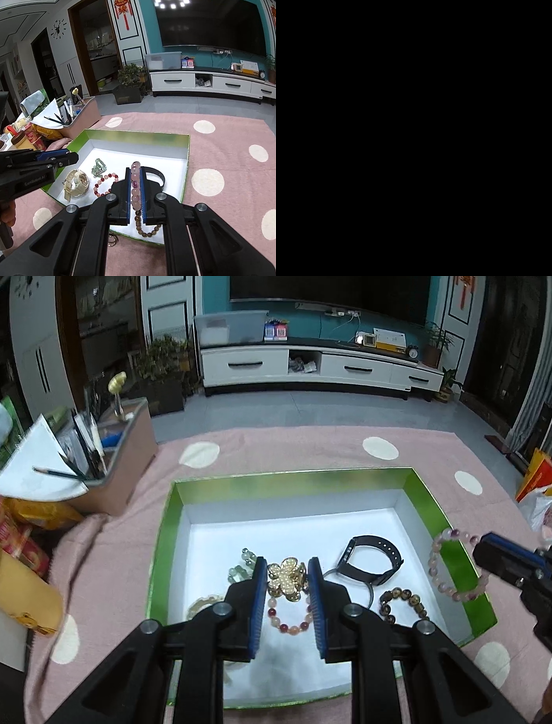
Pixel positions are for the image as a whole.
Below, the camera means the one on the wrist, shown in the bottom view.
[request] Camera distance of point [427, 517], in meters?
[reply] 0.233m
[request] How far into the scene is point [351, 492], counting from the camera, in meters?
[reply] 0.275m
[request] From where this photo was taken, how far away is the green box at [286, 489], in meters?
[reply] 0.259m
[request] depth of point [160, 350] relative to point [450, 452], how much more
Report lengths in meters.
[reply] 0.918m
[request] Let me know the depth of point [99, 534]. Report lengths in meters.
[reply] 0.269m
[request] Tell which is farther away: point [352, 423] or point [225, 524].
[reply] point [352, 423]
